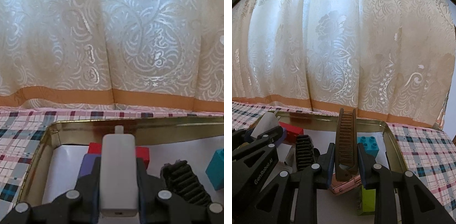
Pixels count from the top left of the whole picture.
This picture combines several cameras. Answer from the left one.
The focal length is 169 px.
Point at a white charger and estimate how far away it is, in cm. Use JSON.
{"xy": [119, 174], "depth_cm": 9.0}
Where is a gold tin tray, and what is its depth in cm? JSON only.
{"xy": [42, 149], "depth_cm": 16.4}
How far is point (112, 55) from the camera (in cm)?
26.2
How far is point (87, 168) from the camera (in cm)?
13.7
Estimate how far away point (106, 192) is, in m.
0.08
